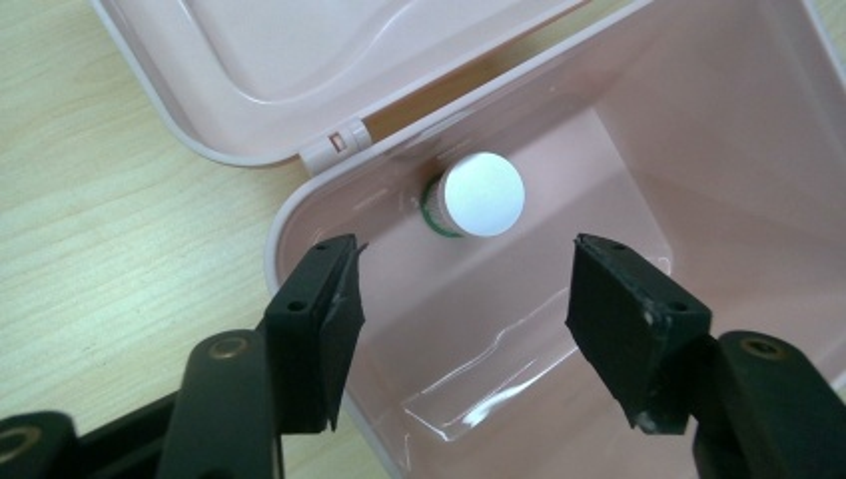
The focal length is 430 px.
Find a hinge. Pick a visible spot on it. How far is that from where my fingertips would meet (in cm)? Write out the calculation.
Where the fingertips would meet: at (460, 268), depth ≈ 11.4 cm
Hinge: at (342, 144), depth ≈ 11.8 cm
Forward = object depth - fingertip depth = 11.8 - 11.4 = 0.4 cm
Right of the fingertips ≈ -3.2 cm
Down from the fingertips ≈ -3.3 cm
Distance = √(forward² + right² + down²) = √(0.4² + (-3.2)² + (-3.3)²) = 4.6 cm
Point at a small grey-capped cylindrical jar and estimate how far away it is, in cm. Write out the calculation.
Position in the image: (473, 196)
Opposite edges: (472, 154), (472, 236)
Apparent size = 236 - 154 = 82 px
Actual size ≈ 3.8 cm
Depth = focal length × actual size / apparent size = 430 × 3.8 / 82 = 19.9 cm
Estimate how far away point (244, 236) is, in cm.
23.4
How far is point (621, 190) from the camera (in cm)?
28.2
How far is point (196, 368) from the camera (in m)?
0.060
